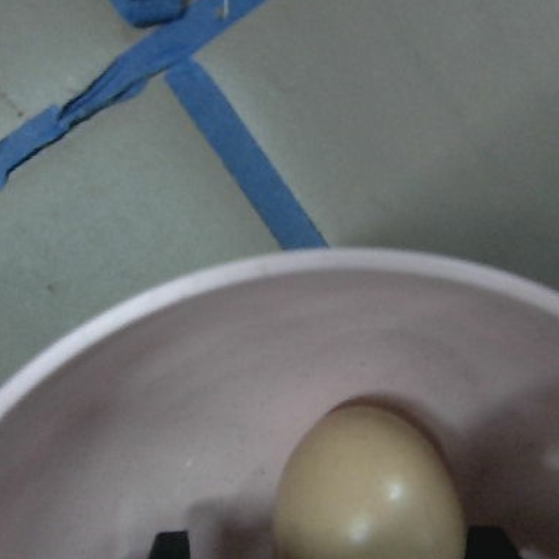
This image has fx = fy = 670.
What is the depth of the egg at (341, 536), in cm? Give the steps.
Actual size ~ 4.1 cm
Endpoints: (273, 536), (464, 536)
Size in pixels = 464 - 273 = 191 px
Distance = focal length * actual size / size in pixels = 670 * 4.1 / 191 = 14.4 cm
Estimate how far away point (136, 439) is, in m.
0.153
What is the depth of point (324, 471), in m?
0.143
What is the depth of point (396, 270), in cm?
11.8
